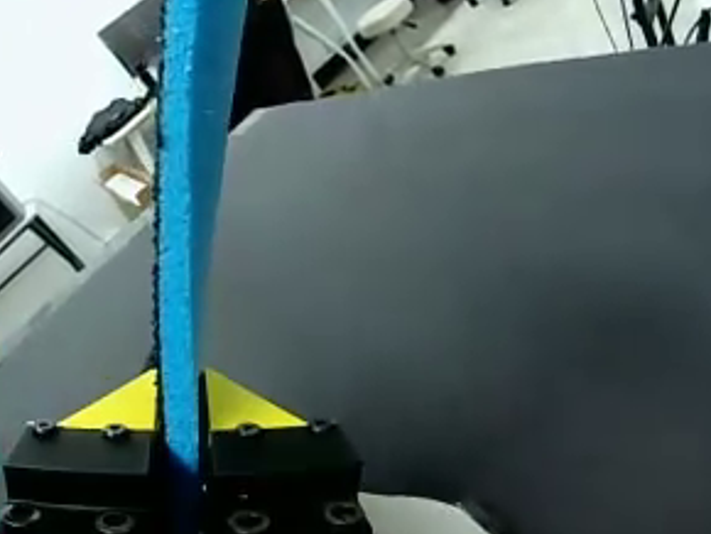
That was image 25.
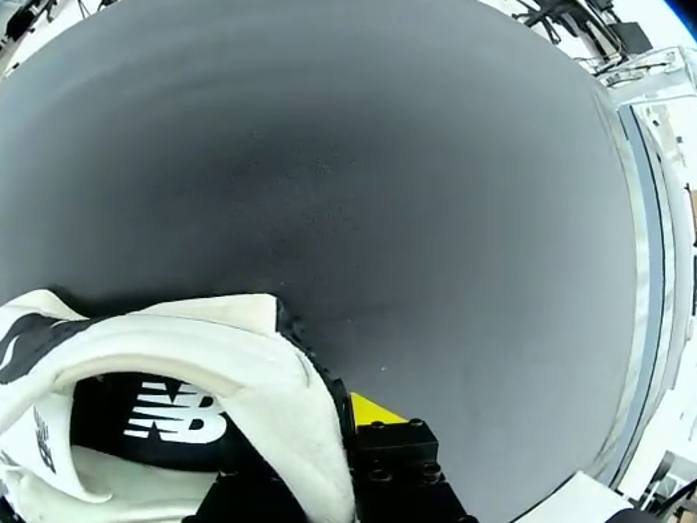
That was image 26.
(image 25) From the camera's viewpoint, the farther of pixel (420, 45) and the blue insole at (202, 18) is pixel (420, 45).
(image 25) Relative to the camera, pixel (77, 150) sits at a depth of 104 inches.
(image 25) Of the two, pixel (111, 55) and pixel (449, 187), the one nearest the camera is pixel (449, 187).
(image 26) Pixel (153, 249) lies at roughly 5 inches from the camera.
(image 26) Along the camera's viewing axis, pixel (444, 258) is 7 inches out.
